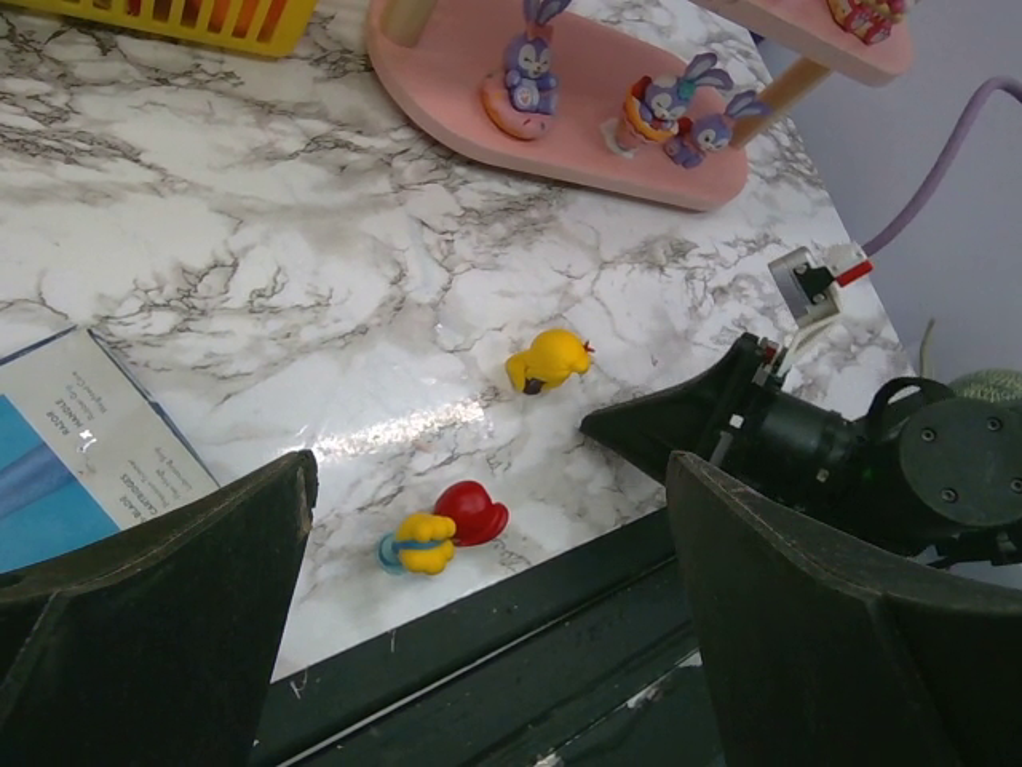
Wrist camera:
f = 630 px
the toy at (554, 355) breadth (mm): 34
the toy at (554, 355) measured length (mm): 55
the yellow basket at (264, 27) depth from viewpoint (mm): 381
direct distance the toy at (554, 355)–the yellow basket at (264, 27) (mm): 270
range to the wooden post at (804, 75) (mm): 550
